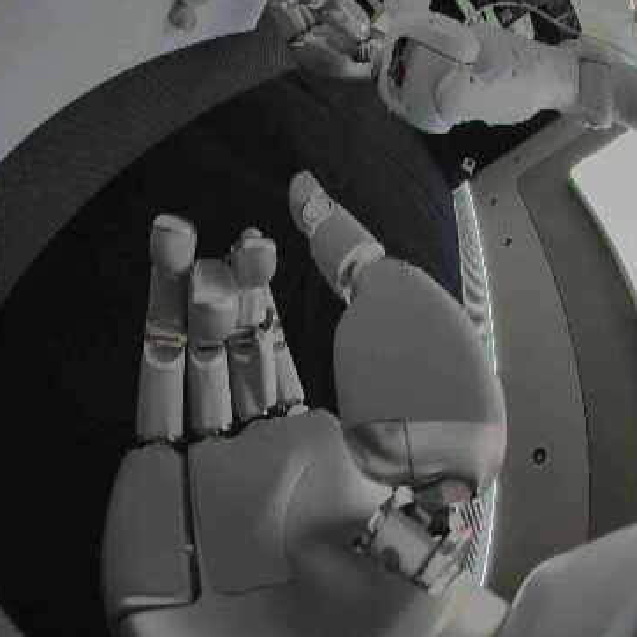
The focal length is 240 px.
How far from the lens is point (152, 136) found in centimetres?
21.5

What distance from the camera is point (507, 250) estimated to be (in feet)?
5.97

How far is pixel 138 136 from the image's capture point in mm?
191

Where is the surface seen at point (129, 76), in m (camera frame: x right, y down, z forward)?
(-0.173, -0.169, 0.123)

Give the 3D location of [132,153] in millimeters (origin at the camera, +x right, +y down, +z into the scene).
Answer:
(-226, -152, 201)

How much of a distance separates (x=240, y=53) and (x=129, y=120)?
0.20 metres

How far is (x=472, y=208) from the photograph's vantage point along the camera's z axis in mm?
2395

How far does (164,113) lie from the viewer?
209mm

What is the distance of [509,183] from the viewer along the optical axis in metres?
1.98

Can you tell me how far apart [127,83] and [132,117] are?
4.2 cm

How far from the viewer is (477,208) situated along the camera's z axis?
2324 millimetres

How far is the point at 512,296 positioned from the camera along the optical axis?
1654 mm

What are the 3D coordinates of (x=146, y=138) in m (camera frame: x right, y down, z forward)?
(-0.214, -0.172, 0.209)

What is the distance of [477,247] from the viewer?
2128 mm
